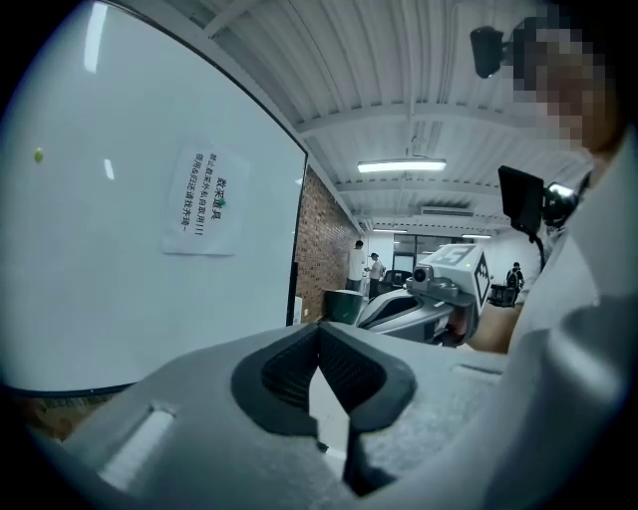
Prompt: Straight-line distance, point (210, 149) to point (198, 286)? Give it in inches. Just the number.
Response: 13.9

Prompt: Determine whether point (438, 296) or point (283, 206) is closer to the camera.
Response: point (438, 296)

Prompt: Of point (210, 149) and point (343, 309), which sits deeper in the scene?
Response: point (343, 309)

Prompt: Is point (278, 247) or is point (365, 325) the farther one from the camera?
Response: point (278, 247)

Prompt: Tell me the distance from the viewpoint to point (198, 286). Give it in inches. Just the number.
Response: 12.2

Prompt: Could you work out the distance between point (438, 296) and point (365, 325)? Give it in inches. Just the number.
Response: 3.8

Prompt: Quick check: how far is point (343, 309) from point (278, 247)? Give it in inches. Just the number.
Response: 94.6

